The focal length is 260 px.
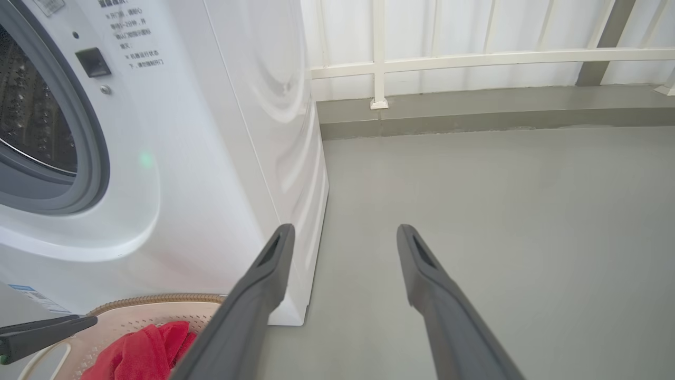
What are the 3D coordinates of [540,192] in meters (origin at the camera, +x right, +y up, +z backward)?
(0.562, 0.048, -0.695)

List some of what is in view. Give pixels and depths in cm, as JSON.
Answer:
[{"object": "white railing", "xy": [474, 56], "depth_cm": 94.3}]

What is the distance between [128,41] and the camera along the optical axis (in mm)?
178

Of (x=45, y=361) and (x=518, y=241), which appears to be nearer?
(x=45, y=361)

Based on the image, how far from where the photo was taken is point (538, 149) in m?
0.859

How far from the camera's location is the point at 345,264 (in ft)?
1.928

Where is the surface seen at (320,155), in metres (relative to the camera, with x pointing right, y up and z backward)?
(-0.038, 0.145, -0.691)

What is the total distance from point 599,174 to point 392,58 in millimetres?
833

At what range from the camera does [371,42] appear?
1.060 m

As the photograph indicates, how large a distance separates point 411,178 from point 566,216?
15.72 inches

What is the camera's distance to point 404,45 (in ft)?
3.470

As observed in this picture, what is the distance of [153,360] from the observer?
1.171 feet

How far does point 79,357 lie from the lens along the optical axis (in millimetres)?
382

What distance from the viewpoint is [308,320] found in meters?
0.498

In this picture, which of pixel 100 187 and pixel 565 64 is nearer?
pixel 100 187

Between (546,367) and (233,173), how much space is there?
0.531m

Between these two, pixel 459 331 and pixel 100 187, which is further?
pixel 100 187

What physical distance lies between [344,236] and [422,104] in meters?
0.732
